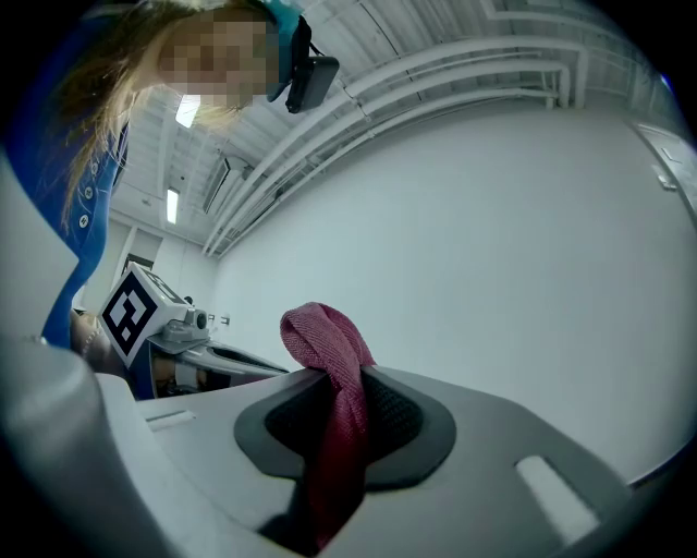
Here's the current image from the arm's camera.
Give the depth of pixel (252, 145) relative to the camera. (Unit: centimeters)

140 cm

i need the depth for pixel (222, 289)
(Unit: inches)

109 in

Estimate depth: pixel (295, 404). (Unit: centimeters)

6 cm

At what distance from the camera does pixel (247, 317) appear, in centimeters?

169 cm

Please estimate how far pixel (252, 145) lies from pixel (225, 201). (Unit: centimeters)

103 cm

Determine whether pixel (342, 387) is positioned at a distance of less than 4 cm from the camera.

no

